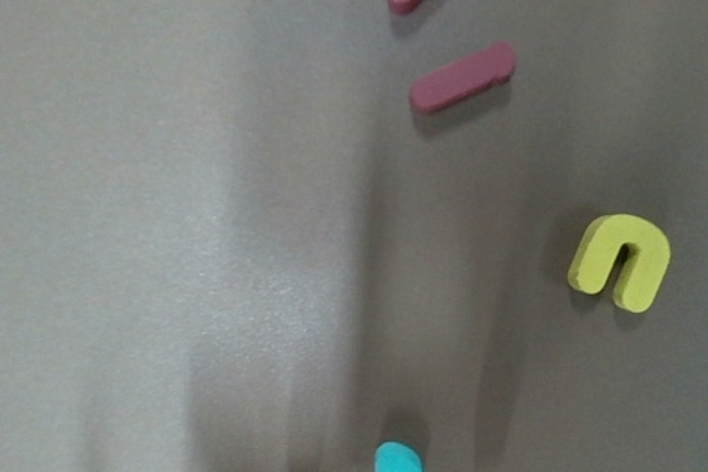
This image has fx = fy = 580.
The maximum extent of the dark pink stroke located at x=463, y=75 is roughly 3.0 centimetres.
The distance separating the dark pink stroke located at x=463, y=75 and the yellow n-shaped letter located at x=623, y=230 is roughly 5.9 centimetres.
